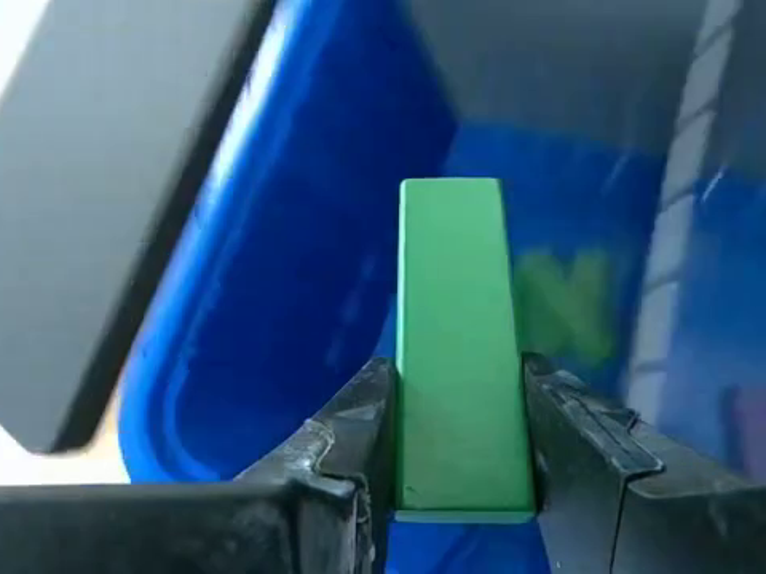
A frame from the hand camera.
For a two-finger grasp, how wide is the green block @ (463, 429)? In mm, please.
~23 millimetres
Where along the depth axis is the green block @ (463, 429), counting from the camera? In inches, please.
~3.6 inches
